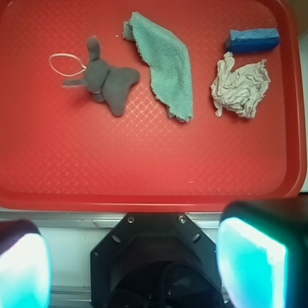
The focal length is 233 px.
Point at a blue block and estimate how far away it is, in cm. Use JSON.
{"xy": [253, 39], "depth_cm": 27.7}
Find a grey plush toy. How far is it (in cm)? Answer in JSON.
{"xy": [104, 80], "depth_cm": 26.7}
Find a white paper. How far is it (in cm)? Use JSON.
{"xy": [241, 86], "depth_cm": 28.4}
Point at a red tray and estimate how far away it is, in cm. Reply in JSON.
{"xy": [48, 171], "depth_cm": 29.4}
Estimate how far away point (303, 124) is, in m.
0.28
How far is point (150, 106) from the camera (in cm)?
29.7
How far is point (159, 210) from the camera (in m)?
0.28
